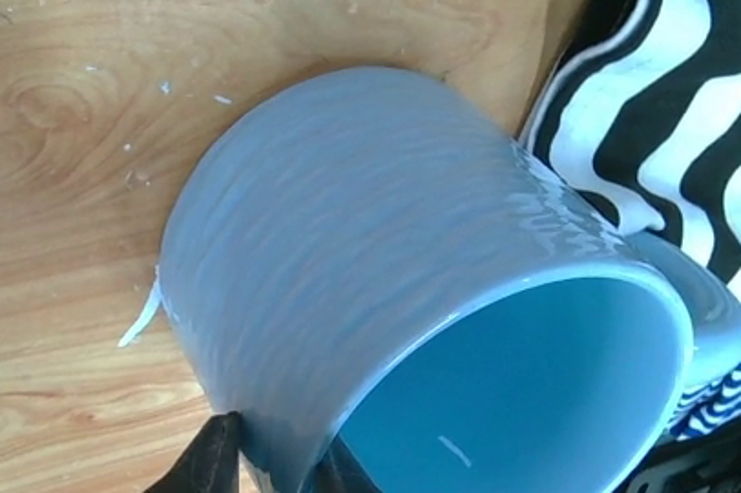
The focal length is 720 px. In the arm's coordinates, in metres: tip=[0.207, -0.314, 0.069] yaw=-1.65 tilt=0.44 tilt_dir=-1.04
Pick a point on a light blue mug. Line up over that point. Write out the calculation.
Light blue mug: pixel (384, 282)
Spot straight below the gripper: (197, 290)
Error right in the image ≈ 0.018 m
Error up in the image ≈ 0.040 m
Image right, in the arm's axes = (cos(yaw), sin(yaw)) = (cos(-1.65), sin(-1.65)) = (-0.079, -0.997)
Image up, in the arm's axes = (-sin(yaw), cos(yaw)) = (0.997, -0.079)
Move = error right · image right + error up · image up = 0.018 · (-0.079, -0.997) + 0.040 · (0.997, -0.079) = (0.038, -0.021) m
Goal = tip + move = (0.207, -0.314) + (0.038, -0.021) = (0.245, -0.335) m
Length of the move = √(0.038² + (-0.021)²) = 0.043 m
Lined up before moving (within 0.02 m)? 0.043 ≥ 0.02, so no
